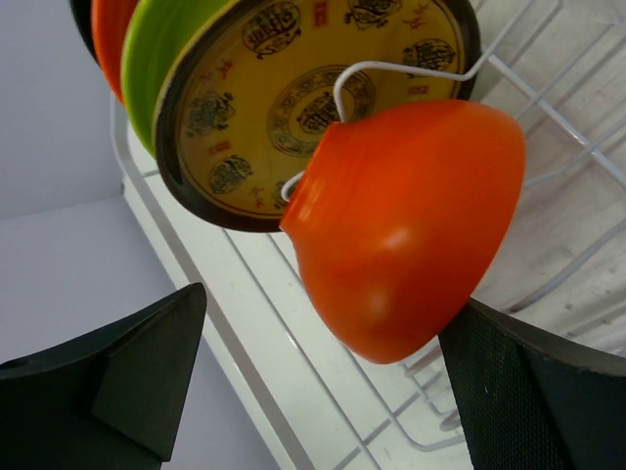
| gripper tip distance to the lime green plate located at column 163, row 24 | 0.111 m |
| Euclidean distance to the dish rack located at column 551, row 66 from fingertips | 0.144 m |
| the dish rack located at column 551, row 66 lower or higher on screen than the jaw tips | higher |
